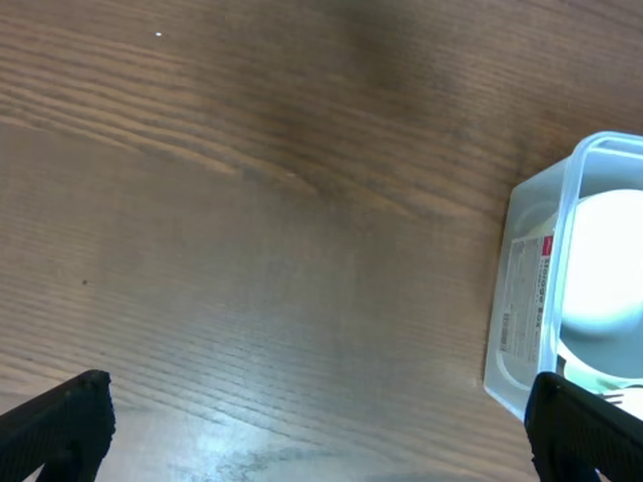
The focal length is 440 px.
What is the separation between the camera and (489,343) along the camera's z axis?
32.4 cm

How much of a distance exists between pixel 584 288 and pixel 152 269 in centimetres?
31.5

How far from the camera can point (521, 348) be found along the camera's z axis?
26.9 centimetres

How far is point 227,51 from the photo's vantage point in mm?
333

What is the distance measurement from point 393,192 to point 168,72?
0.194 m

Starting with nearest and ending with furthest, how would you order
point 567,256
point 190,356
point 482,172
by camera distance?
point 567,256 < point 190,356 < point 482,172

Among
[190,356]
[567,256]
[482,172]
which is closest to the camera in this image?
[567,256]

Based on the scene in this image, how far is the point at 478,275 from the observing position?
13.11 inches

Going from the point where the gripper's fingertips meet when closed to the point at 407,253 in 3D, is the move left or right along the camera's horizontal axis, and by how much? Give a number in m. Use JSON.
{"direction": "right", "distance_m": 0.068}

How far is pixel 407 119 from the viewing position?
33.8 centimetres

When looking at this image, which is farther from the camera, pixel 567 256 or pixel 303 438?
pixel 303 438

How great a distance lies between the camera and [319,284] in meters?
0.324

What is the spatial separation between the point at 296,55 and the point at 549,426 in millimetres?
316

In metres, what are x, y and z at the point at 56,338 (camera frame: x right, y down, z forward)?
(-0.191, 0.070, 0.308)

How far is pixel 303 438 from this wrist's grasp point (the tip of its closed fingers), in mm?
246

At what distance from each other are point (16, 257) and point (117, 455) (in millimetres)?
160

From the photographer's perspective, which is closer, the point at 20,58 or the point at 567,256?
the point at 567,256

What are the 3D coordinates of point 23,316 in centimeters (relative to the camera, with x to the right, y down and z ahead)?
(-21.5, 5.5, 30.8)

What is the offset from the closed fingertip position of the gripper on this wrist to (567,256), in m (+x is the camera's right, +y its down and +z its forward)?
(0.137, -0.025, 0.143)

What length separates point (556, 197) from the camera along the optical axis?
261mm

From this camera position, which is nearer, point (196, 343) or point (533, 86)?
point (196, 343)

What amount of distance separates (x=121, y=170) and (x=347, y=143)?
171 mm

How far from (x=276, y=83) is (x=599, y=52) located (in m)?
0.263

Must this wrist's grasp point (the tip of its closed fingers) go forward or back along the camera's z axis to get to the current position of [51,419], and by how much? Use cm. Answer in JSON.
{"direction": "back", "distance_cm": 1.9}

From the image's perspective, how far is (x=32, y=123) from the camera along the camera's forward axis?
31.8 centimetres

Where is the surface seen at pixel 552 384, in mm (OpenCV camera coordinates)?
(45, 28, 86)

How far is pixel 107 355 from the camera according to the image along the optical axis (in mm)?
310
